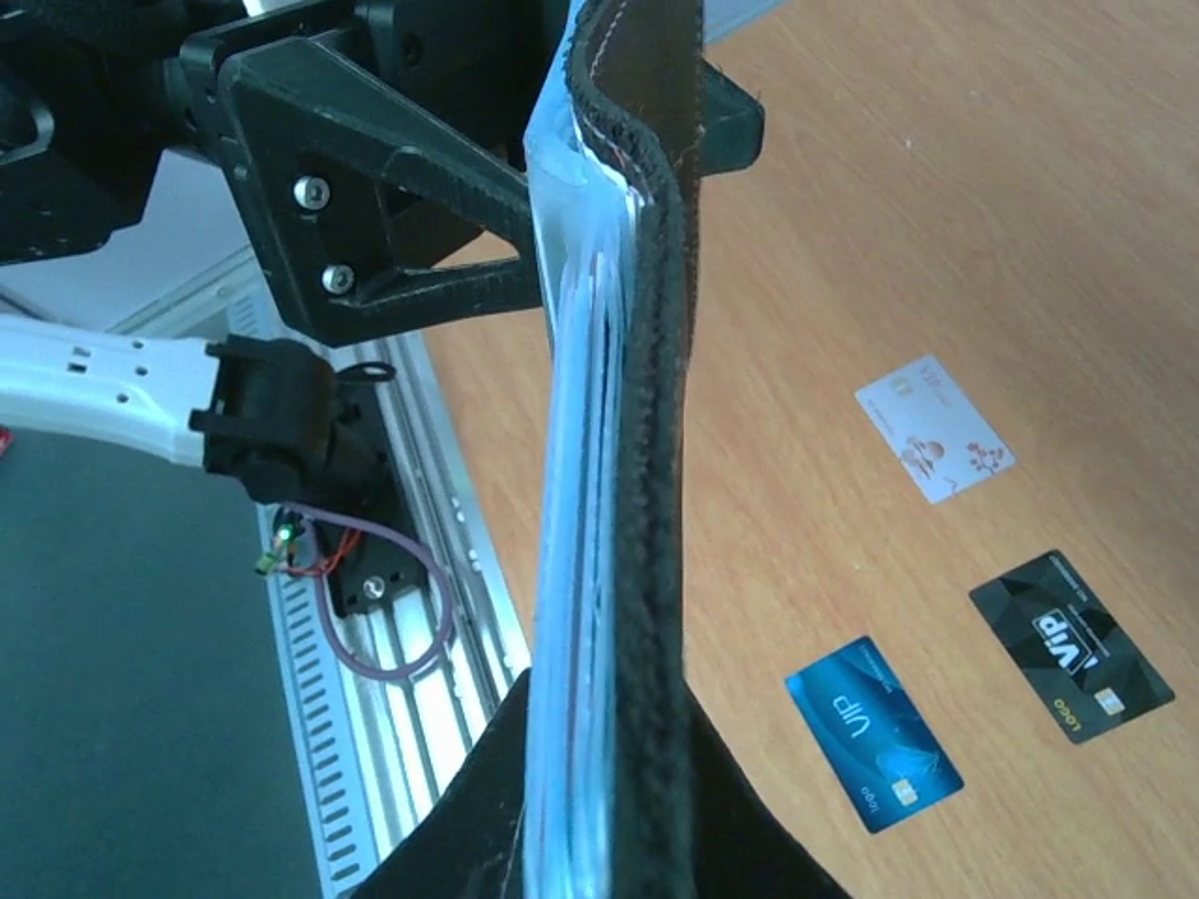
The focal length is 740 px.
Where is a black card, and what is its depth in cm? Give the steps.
Pixel: (1093, 678)
Opposite edges: (1027, 677), (1111, 617)
Size in pixels = √((1111 - 1027)² + (677 - 617)²) = 103 px
Real size ≈ 5.3 cm
Distance from the camera = focal length · real size / size in pixels = 740 · 5.3 / 103 = 38.1 cm
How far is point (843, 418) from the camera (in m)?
0.461
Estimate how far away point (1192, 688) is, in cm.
35.1
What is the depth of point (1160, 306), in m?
0.428
